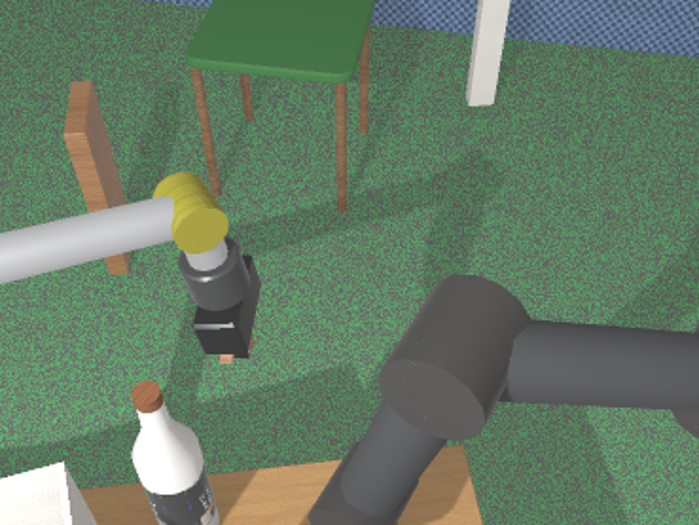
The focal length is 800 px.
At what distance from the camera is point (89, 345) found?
6.660 ft

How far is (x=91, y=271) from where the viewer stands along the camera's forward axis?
220.9 cm

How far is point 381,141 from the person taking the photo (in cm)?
261.1

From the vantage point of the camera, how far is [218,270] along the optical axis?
92.8cm

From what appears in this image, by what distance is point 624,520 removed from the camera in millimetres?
1694

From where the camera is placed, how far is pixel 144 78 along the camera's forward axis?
2.85 metres

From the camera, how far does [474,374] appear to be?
1.881 feet

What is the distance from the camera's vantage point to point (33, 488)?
861 millimetres

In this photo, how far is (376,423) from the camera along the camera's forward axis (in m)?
0.72
